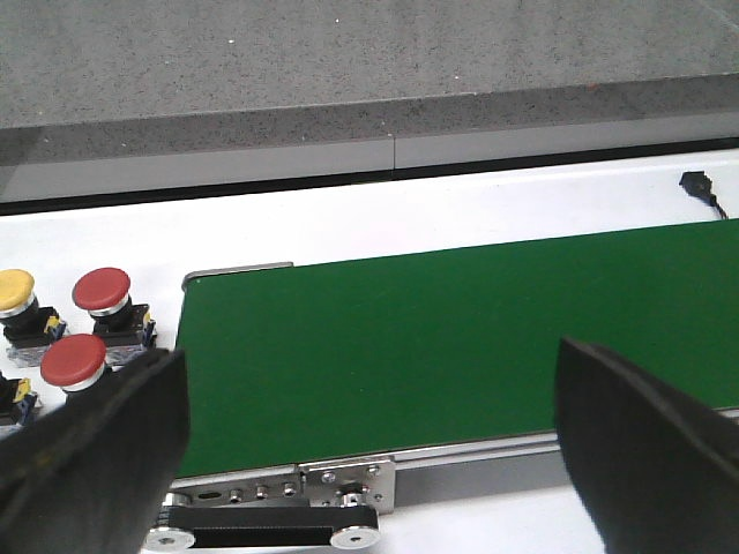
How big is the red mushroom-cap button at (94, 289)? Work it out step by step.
Actual size ≈ 3.7 cm
Endpoints: (74, 289), (128, 289)
Size in the image = 128 − 74 = 54 px
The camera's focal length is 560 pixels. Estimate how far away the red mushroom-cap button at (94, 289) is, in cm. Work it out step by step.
Distance = focal length × actual size ÷ size in the image = 560 × 3.7 ÷ 54 = 38.4 cm
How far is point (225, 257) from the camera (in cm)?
51.8
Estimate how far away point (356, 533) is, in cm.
30.3
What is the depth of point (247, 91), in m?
0.544
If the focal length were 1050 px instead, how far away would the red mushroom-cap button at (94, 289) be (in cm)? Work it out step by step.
Distance = focal length × actual size ÷ size in the image = 1050 × 3.7 ÷ 54 = 71.9 cm
